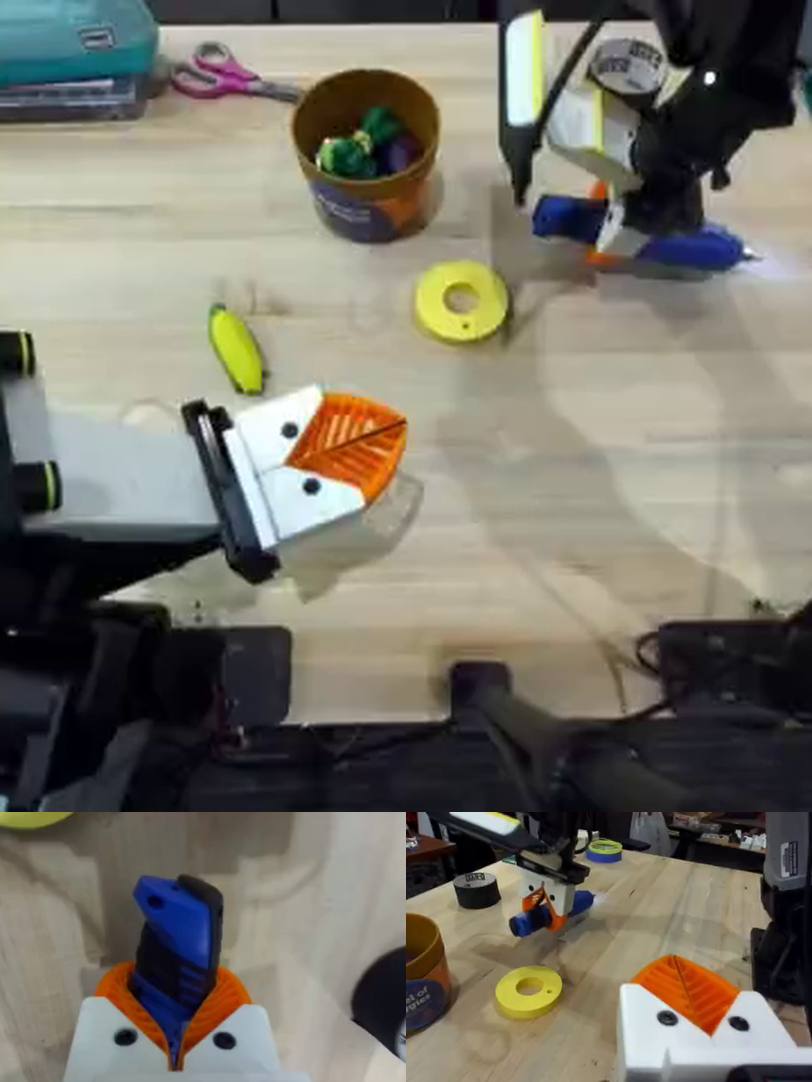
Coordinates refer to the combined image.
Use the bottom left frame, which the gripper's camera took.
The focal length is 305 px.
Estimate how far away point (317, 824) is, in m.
0.194
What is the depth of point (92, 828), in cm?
17.5
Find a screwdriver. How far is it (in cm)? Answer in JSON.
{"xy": [177, 937], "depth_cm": 15.3}
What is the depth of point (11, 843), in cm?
17.2
